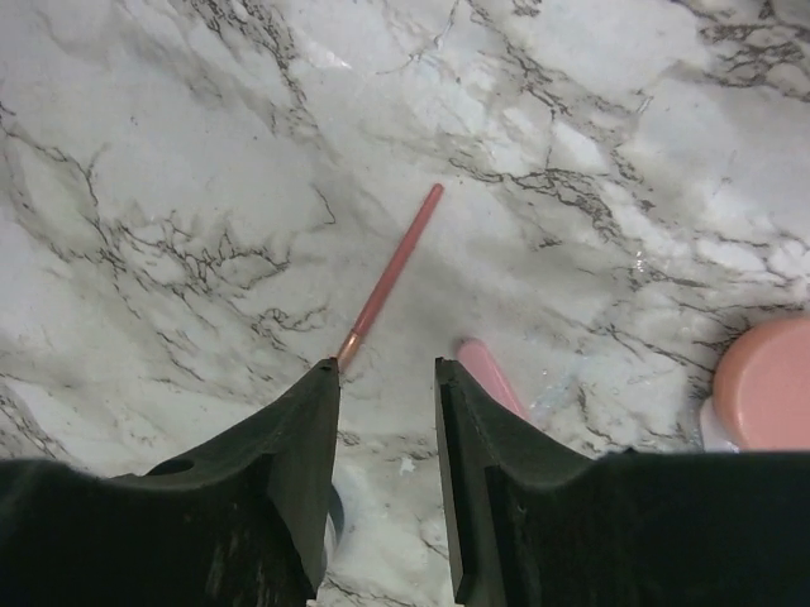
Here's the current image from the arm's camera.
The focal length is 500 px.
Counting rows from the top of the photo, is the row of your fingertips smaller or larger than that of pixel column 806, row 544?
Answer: smaller
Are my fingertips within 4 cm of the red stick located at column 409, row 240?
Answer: no
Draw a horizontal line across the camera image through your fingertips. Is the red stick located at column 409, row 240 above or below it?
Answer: above
